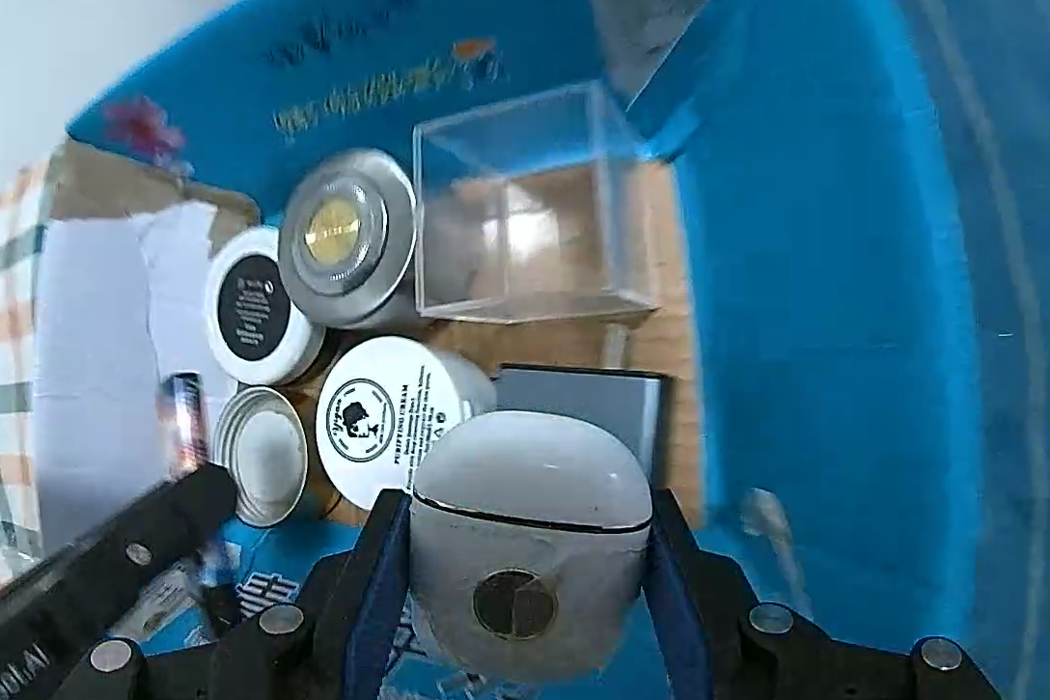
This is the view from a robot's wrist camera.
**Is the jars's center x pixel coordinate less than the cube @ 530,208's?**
yes

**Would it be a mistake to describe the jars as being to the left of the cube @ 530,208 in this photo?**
no

